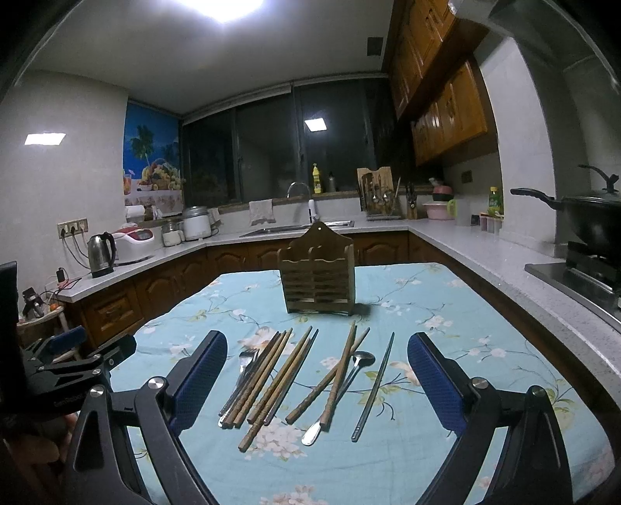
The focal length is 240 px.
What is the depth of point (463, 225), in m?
1.187
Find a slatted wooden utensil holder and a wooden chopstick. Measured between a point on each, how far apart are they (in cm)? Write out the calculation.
Slatted wooden utensil holder: at (315, 267), depth ≈ 46.4 cm
Wooden chopstick: at (305, 404), depth ≈ 25.1 cm
Difference in the image plane ≈ 16.2 cm
Depth difference = 46.4 − 25.1 = 21.3 cm
Distance = √(difference in the image plane² + depth difference²) = √(16.2² + 21.3²) = 26.8 cm
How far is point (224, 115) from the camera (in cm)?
204.5
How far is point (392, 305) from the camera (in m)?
0.486
